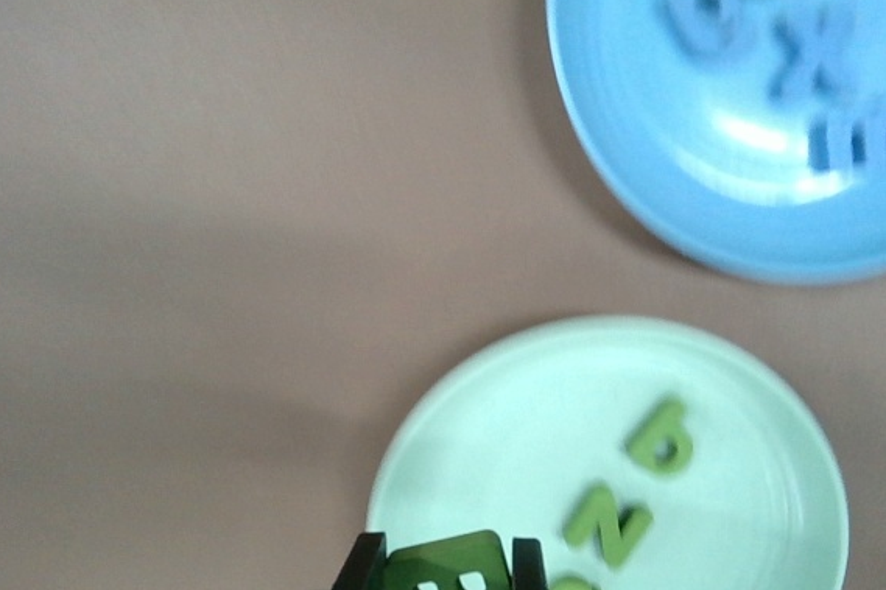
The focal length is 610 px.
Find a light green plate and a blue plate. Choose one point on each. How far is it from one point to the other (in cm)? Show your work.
Light green plate: at (528, 424), depth ≈ 26.1 cm
Blue plate: at (787, 123), depth ≈ 23.8 cm
Difference across the image ≈ 15.8 cm
Depth difference = 26.1 − 23.8 = 2.3 cm
Total distance = √(difference across the image² + depth difference²) = √(15.8² + 2.3²) = 16.0 cm
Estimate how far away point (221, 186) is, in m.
0.250
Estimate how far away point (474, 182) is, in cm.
24.8
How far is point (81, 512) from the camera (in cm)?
27.9
